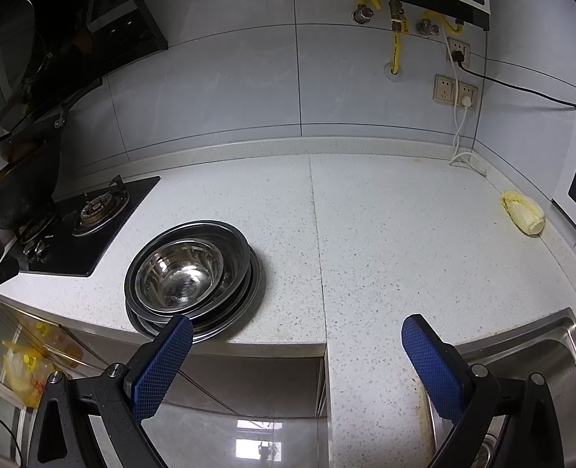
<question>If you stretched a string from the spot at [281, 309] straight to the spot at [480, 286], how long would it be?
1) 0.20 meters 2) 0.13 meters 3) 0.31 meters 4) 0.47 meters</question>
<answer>3)</answer>
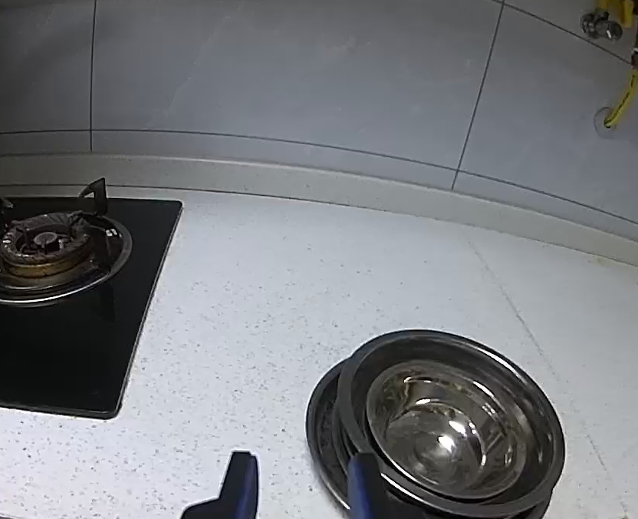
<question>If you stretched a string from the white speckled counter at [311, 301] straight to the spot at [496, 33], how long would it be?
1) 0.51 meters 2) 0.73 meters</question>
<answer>1)</answer>
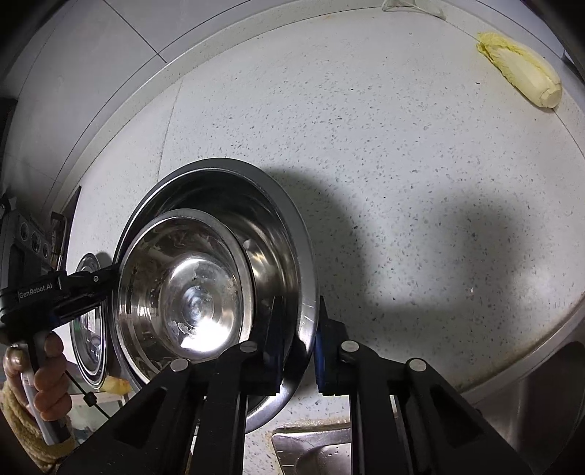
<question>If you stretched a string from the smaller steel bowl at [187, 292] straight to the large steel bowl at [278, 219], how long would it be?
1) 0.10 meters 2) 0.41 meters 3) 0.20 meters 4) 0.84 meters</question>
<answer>1)</answer>
